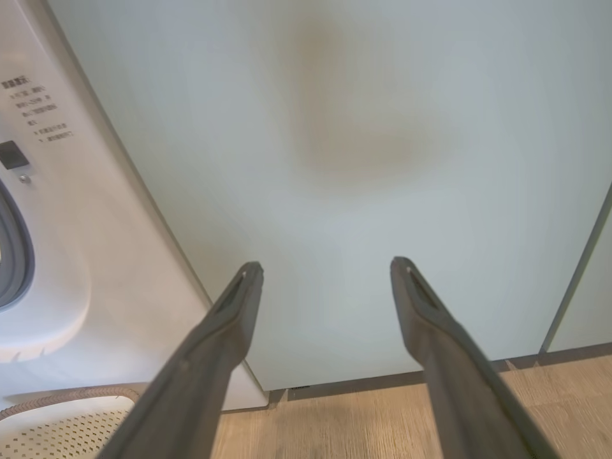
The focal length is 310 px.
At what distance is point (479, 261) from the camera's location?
1.050 ft

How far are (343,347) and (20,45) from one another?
41.6 cm

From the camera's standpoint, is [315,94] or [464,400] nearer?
[464,400]

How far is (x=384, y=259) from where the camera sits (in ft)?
1.044

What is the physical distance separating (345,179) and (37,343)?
1.531ft

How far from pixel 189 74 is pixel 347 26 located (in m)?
0.111

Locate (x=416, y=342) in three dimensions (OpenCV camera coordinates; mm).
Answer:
(29, 30, 81)

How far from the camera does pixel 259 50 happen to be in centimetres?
20.8

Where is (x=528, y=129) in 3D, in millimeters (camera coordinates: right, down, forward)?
(180, -81, 238)

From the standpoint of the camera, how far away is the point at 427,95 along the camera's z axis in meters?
0.224

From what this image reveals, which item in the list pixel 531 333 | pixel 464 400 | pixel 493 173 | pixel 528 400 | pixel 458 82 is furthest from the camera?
pixel 528 400

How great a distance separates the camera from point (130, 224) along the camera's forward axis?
29.1 centimetres

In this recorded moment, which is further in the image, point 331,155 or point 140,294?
point 140,294

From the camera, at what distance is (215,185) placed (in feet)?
0.879

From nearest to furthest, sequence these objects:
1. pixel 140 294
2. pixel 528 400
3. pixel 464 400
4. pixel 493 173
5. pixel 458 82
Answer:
pixel 464 400 → pixel 458 82 → pixel 493 173 → pixel 140 294 → pixel 528 400

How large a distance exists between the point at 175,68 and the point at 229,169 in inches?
3.12

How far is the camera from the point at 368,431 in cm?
47.2

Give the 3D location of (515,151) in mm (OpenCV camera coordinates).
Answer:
(175, -65, 248)

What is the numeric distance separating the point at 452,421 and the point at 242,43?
228 millimetres

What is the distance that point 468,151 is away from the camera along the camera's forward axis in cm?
24.9

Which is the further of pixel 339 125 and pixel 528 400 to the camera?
pixel 528 400

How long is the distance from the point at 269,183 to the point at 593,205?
1.021ft

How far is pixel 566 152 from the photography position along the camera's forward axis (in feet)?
0.816
